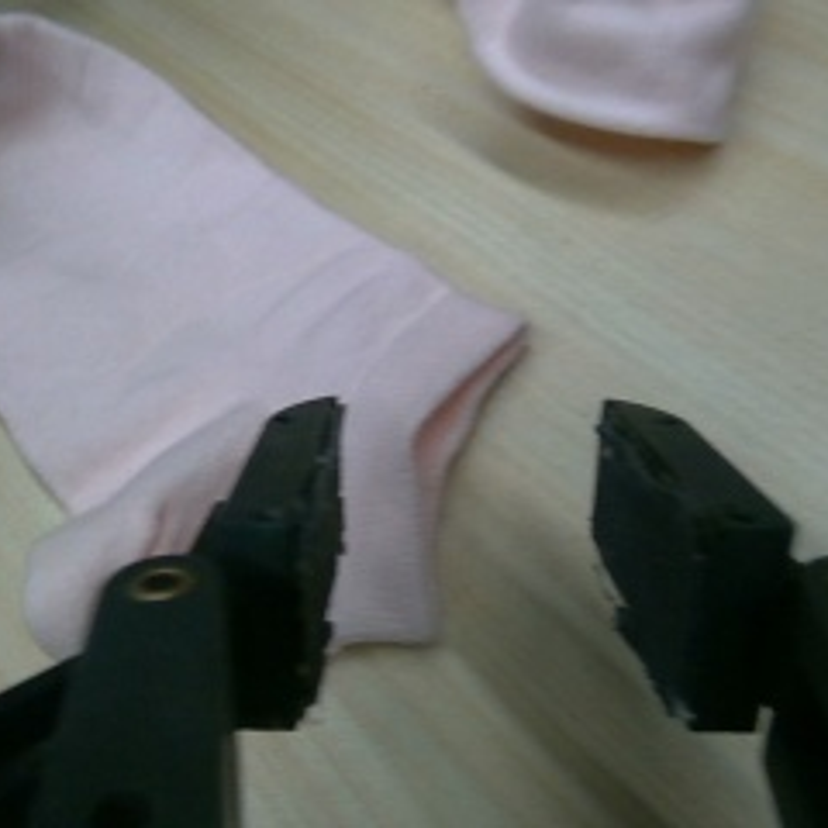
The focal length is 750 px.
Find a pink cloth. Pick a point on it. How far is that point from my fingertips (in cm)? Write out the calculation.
Where the fingertips would meet: at (464, 471), depth ≈ 11.2 cm
Pink cloth: at (622, 63), depth ≈ 13.3 cm
Forward = object depth - fingertip depth = 13.3 - 11.2 = 2.1 cm
Right of the fingertips ≈ 3.0 cm
Down from the fingertips ≈ -7.1 cm
Total distance = √(forward² + right² + down²) = √(2.1² + 3.0² + (-7.1)²) = 8.0 cm
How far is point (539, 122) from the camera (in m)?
0.160
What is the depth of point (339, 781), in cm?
12.0
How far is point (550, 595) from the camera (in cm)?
12.4
